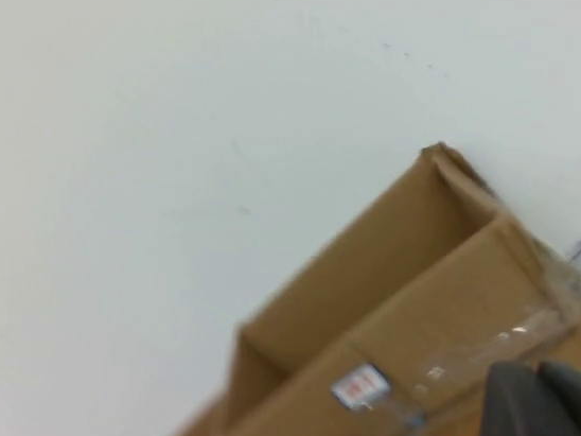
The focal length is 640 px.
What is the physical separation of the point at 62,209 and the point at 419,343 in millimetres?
369

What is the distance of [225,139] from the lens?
0.611 m

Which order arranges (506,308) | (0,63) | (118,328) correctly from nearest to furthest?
1. (506,308)
2. (0,63)
3. (118,328)

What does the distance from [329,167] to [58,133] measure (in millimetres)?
256

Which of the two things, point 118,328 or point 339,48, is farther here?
point 118,328

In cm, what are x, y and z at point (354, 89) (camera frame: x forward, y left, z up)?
(60.2, -5.9, 11.9)

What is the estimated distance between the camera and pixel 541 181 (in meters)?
0.643

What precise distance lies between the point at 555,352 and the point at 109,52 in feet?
1.443

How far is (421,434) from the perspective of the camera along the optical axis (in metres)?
0.492

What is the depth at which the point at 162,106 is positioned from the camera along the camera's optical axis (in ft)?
1.956

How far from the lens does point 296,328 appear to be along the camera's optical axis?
661 mm

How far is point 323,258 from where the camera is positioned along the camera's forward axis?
634 millimetres

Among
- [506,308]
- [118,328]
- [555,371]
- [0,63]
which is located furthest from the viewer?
[118,328]

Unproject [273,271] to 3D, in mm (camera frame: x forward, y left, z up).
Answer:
(661, 18, -55)

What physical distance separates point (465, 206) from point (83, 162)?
1.160 ft

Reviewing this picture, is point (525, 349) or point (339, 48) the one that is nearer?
point (525, 349)

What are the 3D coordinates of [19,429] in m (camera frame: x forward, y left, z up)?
(0.711, 0.302, -0.236)

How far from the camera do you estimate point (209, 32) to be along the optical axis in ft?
1.891

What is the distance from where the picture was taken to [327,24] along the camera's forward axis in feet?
1.906

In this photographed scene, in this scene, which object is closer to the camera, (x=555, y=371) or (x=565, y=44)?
(x=555, y=371)

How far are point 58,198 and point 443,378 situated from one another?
392 mm

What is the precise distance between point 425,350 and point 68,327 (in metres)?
0.390

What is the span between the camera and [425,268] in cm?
64.1
